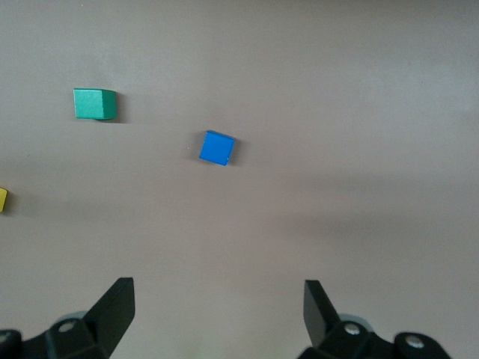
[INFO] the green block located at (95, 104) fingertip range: 435 mm
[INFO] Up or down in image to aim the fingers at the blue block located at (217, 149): up
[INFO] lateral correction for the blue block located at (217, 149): left
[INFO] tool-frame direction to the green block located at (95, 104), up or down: up
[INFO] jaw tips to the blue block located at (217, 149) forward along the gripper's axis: 354 mm
